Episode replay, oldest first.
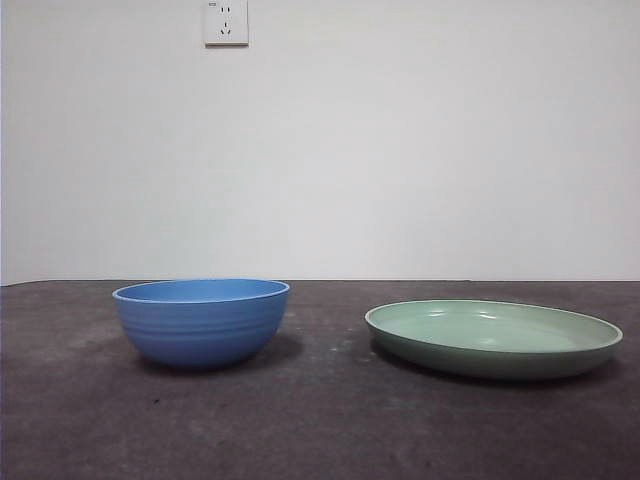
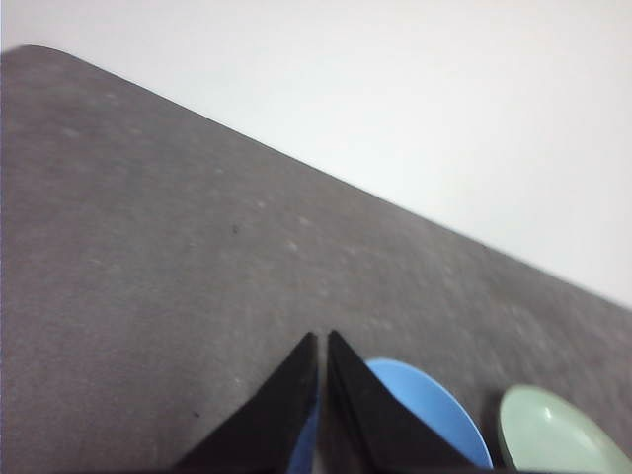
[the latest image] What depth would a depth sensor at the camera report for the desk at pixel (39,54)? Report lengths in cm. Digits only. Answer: 61.8
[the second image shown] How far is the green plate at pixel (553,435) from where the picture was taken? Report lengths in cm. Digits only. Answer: 51.1
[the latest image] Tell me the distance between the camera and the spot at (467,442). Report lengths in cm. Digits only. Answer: 37.6
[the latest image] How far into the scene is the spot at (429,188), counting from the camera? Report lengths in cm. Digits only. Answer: 81.8
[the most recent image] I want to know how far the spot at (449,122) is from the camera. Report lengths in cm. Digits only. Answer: 74.7
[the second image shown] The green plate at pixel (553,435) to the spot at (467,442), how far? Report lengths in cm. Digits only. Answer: 20.3
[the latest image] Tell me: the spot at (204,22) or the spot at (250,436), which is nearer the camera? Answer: spot at (250,436)
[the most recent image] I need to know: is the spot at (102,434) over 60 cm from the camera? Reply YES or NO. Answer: NO
